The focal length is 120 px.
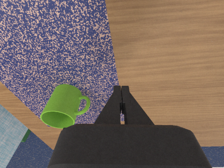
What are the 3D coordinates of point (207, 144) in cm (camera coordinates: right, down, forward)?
(49.6, 31.2, 60.0)

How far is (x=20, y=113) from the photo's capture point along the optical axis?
0.435 metres

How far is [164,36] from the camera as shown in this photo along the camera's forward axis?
0.786ft

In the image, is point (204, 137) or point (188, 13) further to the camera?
point (204, 137)

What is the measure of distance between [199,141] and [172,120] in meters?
0.280

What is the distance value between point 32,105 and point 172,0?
1.587 feet

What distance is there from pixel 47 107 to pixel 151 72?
0.270 metres

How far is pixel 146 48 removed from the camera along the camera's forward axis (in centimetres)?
25.8

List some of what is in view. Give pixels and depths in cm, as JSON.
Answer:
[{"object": "mug", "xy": [63, 104], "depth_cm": 28.2}]

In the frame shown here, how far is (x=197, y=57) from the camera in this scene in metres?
0.271

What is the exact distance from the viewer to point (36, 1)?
0.664 feet

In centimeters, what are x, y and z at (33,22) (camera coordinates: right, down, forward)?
(-15.4, -11.9, 22.5)

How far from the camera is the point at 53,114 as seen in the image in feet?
1.079

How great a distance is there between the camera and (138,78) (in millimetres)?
316

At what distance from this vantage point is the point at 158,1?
0.659ft

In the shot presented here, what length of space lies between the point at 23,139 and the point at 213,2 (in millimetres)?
2772

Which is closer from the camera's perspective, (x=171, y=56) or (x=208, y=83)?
(x=171, y=56)
